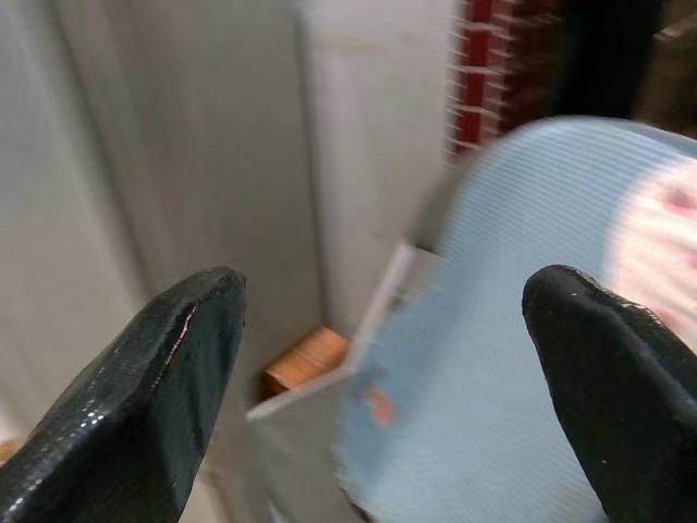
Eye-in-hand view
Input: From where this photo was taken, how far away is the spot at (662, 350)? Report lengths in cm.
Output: Depth: 6.6 centimeters.
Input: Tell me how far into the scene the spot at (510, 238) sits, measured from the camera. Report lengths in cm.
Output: Estimated at 43.4 centimeters.
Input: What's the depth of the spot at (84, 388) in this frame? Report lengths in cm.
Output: That's 6.0 centimeters.
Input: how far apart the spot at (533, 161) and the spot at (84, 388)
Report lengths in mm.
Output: They're about 445 millimeters apart.
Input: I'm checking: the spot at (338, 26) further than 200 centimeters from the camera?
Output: Nope.
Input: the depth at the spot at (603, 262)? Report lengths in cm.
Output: That's 37.0 centimeters.
